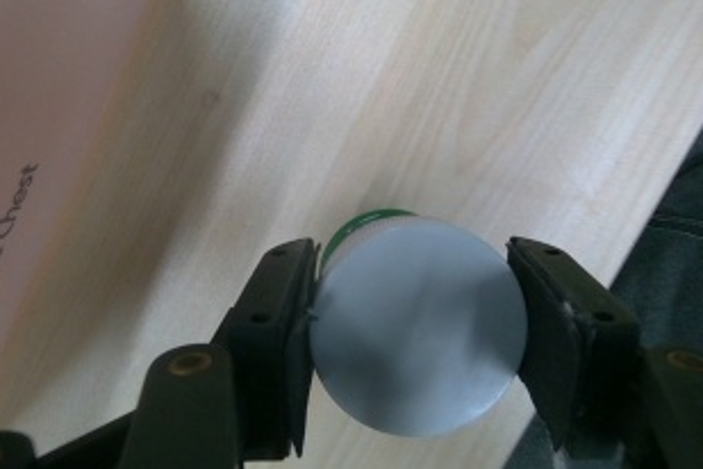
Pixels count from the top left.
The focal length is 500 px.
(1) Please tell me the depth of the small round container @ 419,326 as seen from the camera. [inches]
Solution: About 3.5 inches.
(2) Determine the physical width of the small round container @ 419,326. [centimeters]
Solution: 3.9 centimeters, roughly.
